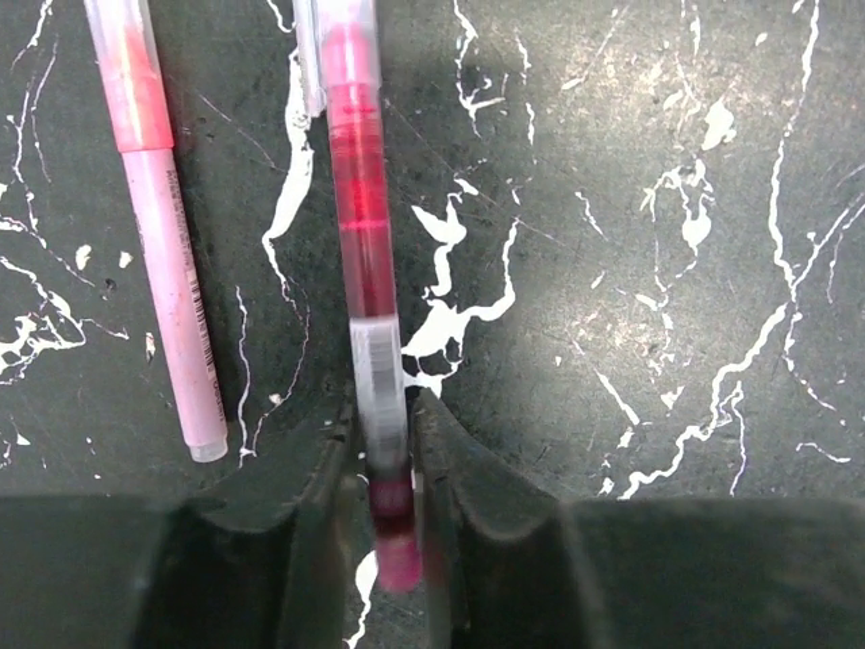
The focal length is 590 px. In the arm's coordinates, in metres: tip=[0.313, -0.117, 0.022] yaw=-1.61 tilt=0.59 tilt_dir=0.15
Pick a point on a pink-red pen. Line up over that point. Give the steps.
Pink-red pen: pixel (337, 37)
Going straight down, the gripper lands at: (385, 392)
Offset right in the image ≈ -0.005 m
Offset up in the image ≈ 0.080 m
Image right, in the arm's axes = (cos(yaw), sin(yaw)) = (cos(-1.61), sin(-1.61)) = (-0.039, -0.999)
Image up, in the arm's axes = (-sin(yaw), cos(yaw)) = (0.999, -0.039)
Move = offset right × image right + offset up × image up = -0.005 × (-0.039, -0.999) + 0.080 × (0.999, -0.039) = (0.080, 0.002) m
Goal = tip + move = (0.313, -0.117) + (0.080, 0.002) = (0.393, -0.115) m
Length of the move = √(0.080² + 0.002²) = 0.080 m
Lined up before moving (within 0.02 m)? 0.080 ≥ 0.02, so no
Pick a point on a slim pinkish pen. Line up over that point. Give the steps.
Slim pinkish pen: pixel (122, 39)
Going straight down, the gripper lands at: (385, 392)
Offset right in the image ≈ -0.056 m
Offset up in the image ≈ 0.084 m
Image right, in the arm's axes = (cos(yaw), sin(yaw)) = (cos(-1.61), sin(-1.61)) = (-0.039, -0.999)
Image up, in the arm's axes = (-sin(yaw), cos(yaw)) = (0.999, -0.039)
Move = offset right × image right + offset up × image up = -0.056 × (-0.039, -0.999) + 0.084 × (0.999, -0.039) = (0.086, 0.053) m
Goal = tip + move = (0.313, -0.117) + (0.086, 0.053) = (0.399, -0.064) m
Length of the move = √(0.086² + 0.053²) = 0.101 m
Lined up before moving (within 0.02 m)? 0.101 ≥ 0.02, so no
